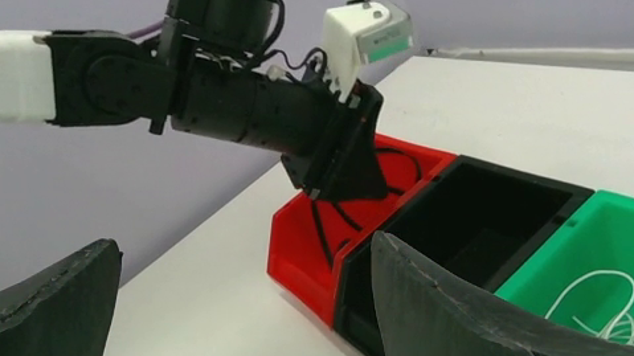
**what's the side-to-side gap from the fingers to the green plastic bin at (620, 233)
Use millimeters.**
right: 235 mm

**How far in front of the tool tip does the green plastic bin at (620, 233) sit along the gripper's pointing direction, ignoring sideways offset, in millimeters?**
approximately 104 mm

